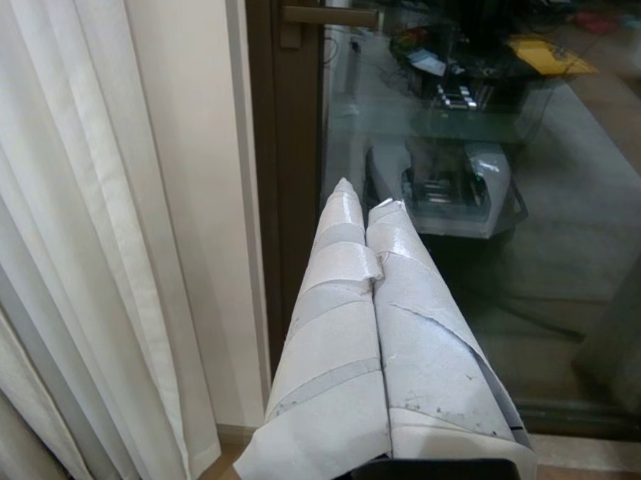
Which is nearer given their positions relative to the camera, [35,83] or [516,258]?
[35,83]

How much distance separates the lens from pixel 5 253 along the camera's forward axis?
0.592 metres

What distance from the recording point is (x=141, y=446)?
855 millimetres

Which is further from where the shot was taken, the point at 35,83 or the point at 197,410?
the point at 197,410

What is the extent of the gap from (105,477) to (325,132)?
856mm

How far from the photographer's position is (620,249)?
87.2cm

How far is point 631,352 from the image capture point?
3.483ft

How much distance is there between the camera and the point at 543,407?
1.205 m

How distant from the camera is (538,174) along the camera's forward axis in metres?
0.783

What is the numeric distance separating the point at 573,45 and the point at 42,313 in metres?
0.824

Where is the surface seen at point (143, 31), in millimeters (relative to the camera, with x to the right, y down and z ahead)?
(-208, -245, 562)

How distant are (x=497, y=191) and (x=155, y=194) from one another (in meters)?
0.553

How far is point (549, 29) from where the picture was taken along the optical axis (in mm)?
637

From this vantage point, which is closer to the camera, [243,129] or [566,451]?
[243,129]

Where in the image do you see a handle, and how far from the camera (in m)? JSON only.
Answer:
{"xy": [330, 17], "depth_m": 0.578}

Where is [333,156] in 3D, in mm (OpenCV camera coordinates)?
(22, -136, 783)

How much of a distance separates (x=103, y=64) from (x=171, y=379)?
0.510 m

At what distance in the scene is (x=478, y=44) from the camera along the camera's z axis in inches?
25.82
